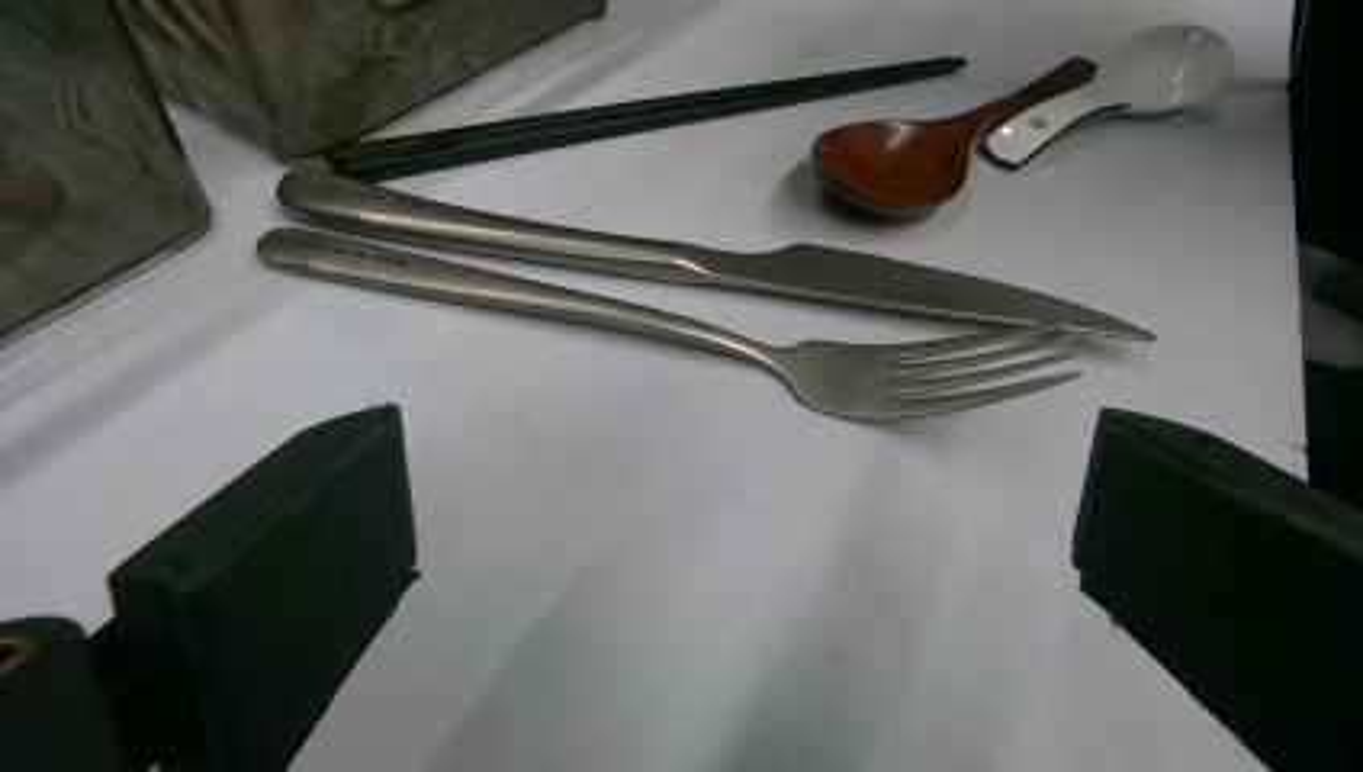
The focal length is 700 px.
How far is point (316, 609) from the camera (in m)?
0.068
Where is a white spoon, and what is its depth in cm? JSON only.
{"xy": [1171, 65], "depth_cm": 27.1}
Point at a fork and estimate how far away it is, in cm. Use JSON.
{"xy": [901, 381], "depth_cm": 16.8}
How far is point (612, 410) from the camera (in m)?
0.157
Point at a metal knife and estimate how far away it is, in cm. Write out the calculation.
Location: (811, 271)
Edges: (277, 192), (1125, 323)
Apparent span = √((1125 − 277)² + (323 − 192)²) = 858 px
True span ≈ 22.5 cm
Distance from the camera = focal length × true span ÷ apparent span = 700 × 22.5 ÷ 858 = 18.4 cm
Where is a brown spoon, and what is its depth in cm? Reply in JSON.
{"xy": [892, 165], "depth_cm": 21.1}
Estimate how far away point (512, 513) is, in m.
0.138
